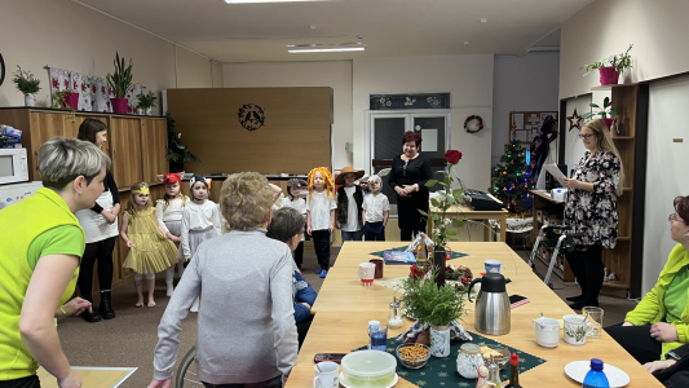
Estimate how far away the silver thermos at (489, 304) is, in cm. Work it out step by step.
Opposite edges: (491, 272), (491, 335)
True size across the line of sight ≈ 24.7 cm
Size in the image = 335 - 272 = 63 px
Focal length ≈ 520 px
Distance = focal length · true size / size in the image = 520 · 24.7 / 63 = 203.9 cm
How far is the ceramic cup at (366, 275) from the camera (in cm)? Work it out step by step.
Opposite edges: (367, 262), (367, 286)
True size across the line of sight ≈ 12.7 cm
Size in the image = 286 - 262 = 24 px
Distance = focal length · true size / size in the image = 520 · 12.7 / 24 = 275.2 cm
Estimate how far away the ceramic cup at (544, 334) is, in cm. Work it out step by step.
Opposite edges: (546, 317), (546, 347)
True size across the line of sight ≈ 11.3 cm
Size in the image = 347 - 317 = 30 px
Distance = focal length · true size / size in the image = 520 · 11.3 / 30 = 195.9 cm
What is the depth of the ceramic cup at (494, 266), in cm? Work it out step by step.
Opposite edges: (484, 266), (505, 267)
True size across the line of sight ≈ 11.8 cm
Size in the image = √((505 - 484)² + (267 - 266)²) = 21 px
Distance = focal length · true size / size in the image = 520 · 11.8 / 21 = 292.2 cm
